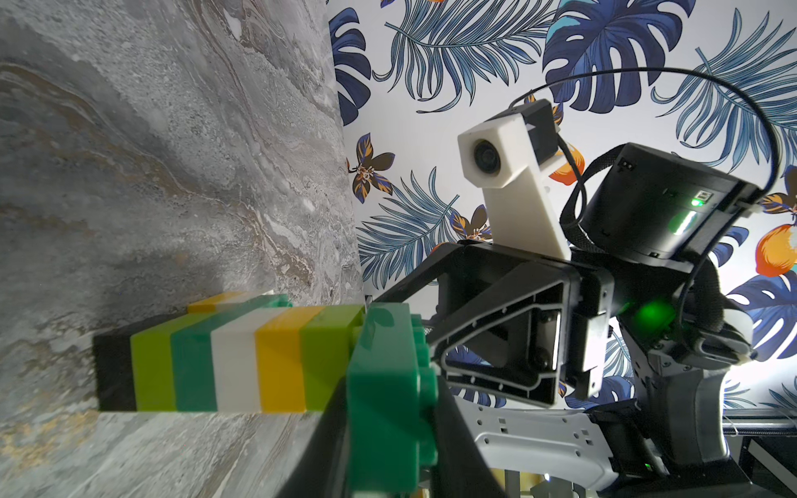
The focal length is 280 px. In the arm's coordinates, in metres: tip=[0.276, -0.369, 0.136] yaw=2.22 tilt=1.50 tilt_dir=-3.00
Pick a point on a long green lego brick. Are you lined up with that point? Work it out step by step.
Long green lego brick: at (192, 346)
Where the gripper would land if lowered straight down: (78, 400)
Gap right in the image ≈ -0.006 m, ignoring height (the point only appears right of the landing spot because of the viewpoint)
Gap up in the image ≈ 0.017 m
Image right, in the arm's axes = (cos(yaw), sin(yaw)) = (cos(2.22), sin(2.22)) = (-0.605, 0.797)
Image up, in the arm's axes = (-sin(yaw), cos(yaw)) = (-0.797, -0.605)
Move = gap right × image right + gap up × image up = -0.006 × (-0.605, 0.797) + 0.017 × (-0.797, -0.605) = (-0.010, -0.015) m
Goal = tip + move = (0.276, -0.369) + (-0.010, -0.015) = (0.266, -0.384) m
Distance to move = √((-0.010)² + (-0.015)²) = 0.018 m
Lined up (within 0.02 m)? 0.018 < 0.02, so yes
